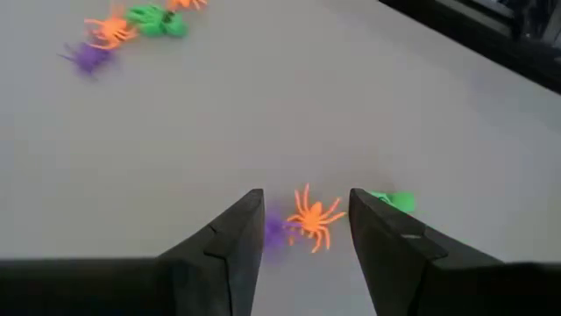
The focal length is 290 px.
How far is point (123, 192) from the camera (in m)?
0.159
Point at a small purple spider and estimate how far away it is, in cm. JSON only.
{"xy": [90, 57], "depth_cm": 17.8}
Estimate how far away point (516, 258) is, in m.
0.151
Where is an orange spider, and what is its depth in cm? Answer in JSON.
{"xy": [310, 218], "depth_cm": 15.6}
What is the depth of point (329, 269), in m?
0.151
